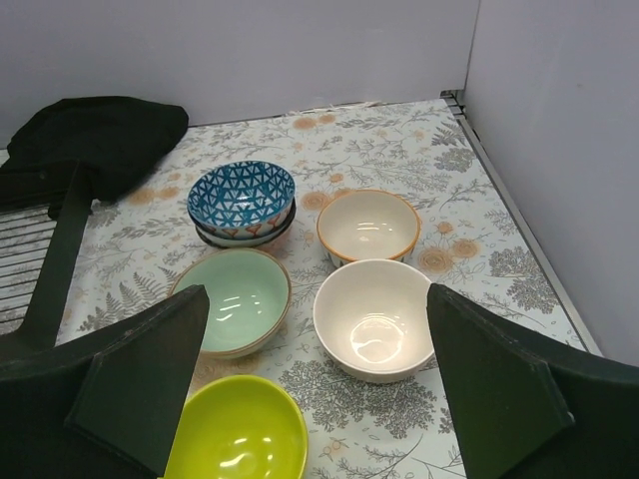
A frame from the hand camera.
Question: The white bowl located at 374,318, relative to the gripper: left side or right side?
Answer: It's right for the white bowl located at 374,318.

Question: Along the line the hand is pointing, how far ahead of the fingertips does the white bowl located at 374,318 lie? (Unit: inches)
Answer: 4.7 inches or so.

